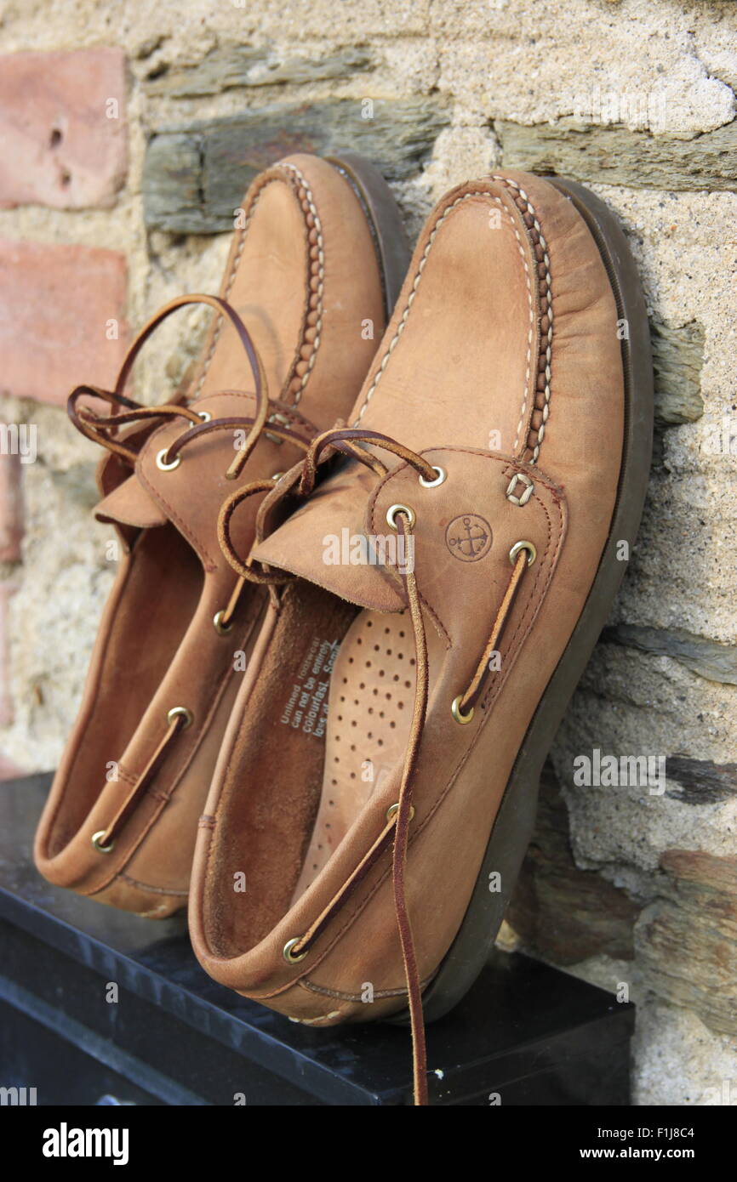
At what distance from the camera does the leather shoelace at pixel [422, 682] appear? approximately 55.3 centimetres
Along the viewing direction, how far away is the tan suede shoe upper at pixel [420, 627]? approximately 55.4 centimetres
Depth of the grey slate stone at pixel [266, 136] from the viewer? approximately 71.0 centimetres
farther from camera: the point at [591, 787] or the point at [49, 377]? the point at [49, 377]
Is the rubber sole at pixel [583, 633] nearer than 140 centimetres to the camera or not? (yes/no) yes
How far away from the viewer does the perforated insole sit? approximately 62.7 centimetres
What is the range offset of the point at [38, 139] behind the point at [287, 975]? approximately 23.1 centimetres
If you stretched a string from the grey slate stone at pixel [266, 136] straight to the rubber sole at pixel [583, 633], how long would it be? approximately 24.3 centimetres
